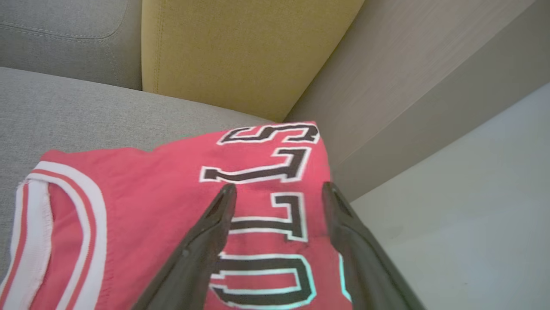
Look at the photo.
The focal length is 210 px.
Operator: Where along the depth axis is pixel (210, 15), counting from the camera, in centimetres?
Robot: Around 28.2 centimetres.
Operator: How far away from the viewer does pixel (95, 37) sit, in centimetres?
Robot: About 33.3 centimetres.
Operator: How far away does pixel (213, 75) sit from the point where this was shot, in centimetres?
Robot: Estimated at 35.5 centimetres.
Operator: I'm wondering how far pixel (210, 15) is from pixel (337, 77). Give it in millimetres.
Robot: 247 millimetres
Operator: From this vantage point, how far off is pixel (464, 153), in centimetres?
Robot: Roughly 31.0 centimetres.
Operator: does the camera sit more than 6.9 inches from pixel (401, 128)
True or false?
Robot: True
